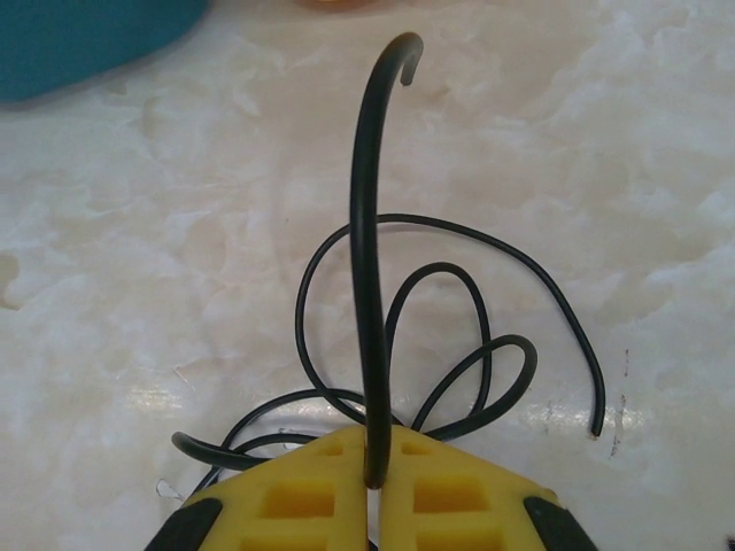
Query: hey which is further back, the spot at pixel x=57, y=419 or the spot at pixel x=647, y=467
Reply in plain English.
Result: The spot at pixel x=57, y=419, by depth.
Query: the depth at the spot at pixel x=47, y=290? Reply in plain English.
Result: Somewhere near 196 mm.
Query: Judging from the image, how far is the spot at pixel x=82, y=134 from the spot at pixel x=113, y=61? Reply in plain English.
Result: Approximately 37 mm.
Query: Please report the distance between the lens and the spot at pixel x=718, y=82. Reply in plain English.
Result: I'd estimate 182 mm.
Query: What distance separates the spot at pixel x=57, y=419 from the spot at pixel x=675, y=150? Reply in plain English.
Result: I get 270 mm.
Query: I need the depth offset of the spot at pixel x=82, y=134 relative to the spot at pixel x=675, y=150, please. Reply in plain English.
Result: The spot at pixel x=82, y=134 is farther by 36 mm.
